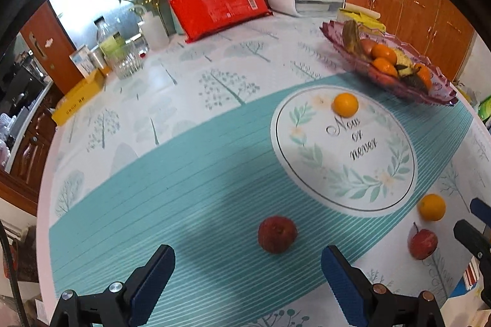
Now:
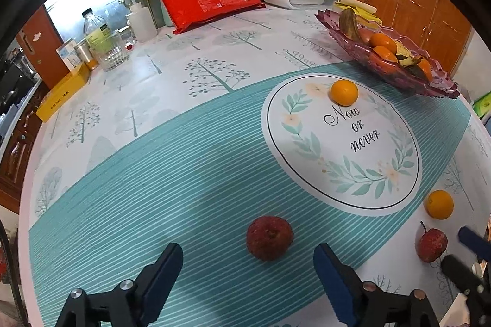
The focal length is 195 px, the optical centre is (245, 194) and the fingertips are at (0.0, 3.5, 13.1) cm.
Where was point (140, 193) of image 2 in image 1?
[162, 196]
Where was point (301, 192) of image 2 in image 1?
[305, 196]
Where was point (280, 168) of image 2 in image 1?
[287, 175]
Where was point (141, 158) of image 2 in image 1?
[162, 165]
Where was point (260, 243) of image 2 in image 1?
[268, 239]
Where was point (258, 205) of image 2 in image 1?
[267, 207]
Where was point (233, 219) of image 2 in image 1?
[246, 219]
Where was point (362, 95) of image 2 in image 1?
[363, 106]
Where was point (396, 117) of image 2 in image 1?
[394, 125]
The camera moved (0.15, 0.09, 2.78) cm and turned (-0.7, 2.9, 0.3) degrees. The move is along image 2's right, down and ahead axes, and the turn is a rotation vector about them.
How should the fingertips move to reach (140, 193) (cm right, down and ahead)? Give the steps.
Same point in image 1: (162, 196)
Lens distortion: too large to triangulate
Estimated depth ≈ 17.1 cm
Right of the camera ≈ -10.3 cm
Down from the camera ≈ -0.1 cm
From the fingertips = (right, down, depth) − fingertips = (-10.3, -0.1, 17.1) − (0.0, 3.5, 13.1) = (-10.3, -3.6, 4.0) cm
Is that point where the fingertips would close? no
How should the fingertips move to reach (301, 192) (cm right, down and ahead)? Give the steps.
Same point in image 1: (305, 196)
Lens distortion: small
With the camera's turn undone = (305, 196) rotated by (0.7, -2.9, -0.3) degrees = (294, 193)
Parallax in x = 294 − 301 = -7 px, too small to triangulate
Estimated depth ≈ 15.9 cm
Right of the camera = (x − centre x) × depth / focal length = (301 − 245) × 15.9 / 195 = 4.6 cm
Down from the camera = (y − centre y) × depth / focal length = (192 − 194) × 15.9 / 195 = -0.2 cm
From the fingertips = (right, down, depth) − fingertips = (4.6, -0.2, 15.9) − (0.0, 3.5, 13.1) = (4.6, -3.7, 2.8) cm
Is that point where the fingertips would close? no
